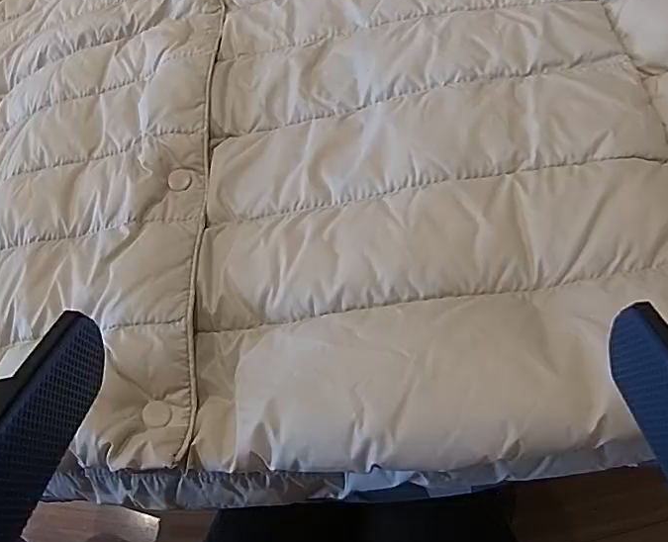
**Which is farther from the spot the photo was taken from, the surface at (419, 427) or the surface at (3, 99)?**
The surface at (3, 99).

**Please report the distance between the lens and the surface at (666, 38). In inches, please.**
About 9.1 inches.

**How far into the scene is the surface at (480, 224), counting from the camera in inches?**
About 8.6 inches.

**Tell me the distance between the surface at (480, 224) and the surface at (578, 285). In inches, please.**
About 1.7 inches.

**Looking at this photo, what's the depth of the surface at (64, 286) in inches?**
About 9.7 inches.

